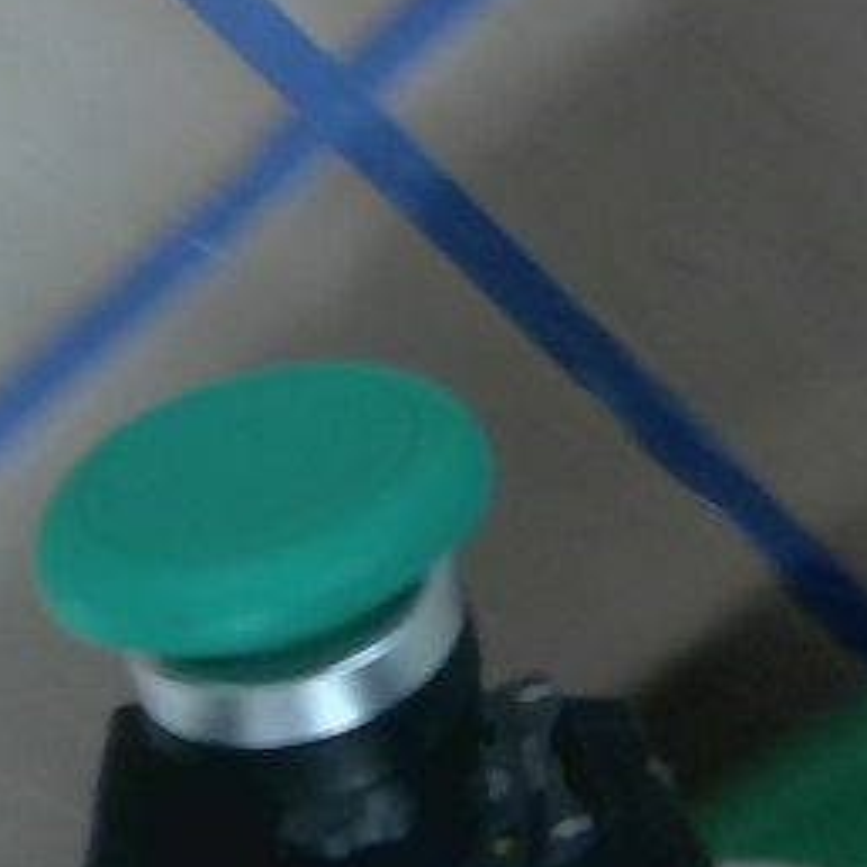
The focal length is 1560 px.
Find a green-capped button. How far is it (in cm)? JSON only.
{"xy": [241, 524], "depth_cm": 13.9}
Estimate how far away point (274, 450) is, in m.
0.148
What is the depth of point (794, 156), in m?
0.257
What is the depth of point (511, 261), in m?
0.263
